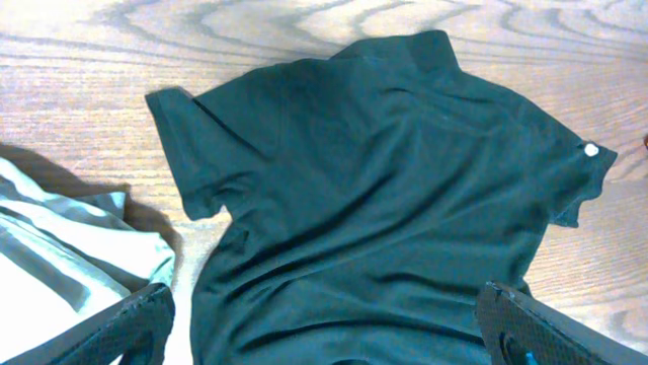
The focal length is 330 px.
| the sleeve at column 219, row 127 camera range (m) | 0.379 |
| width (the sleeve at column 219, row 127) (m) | 0.128 |
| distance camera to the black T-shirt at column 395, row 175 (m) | 0.414 |
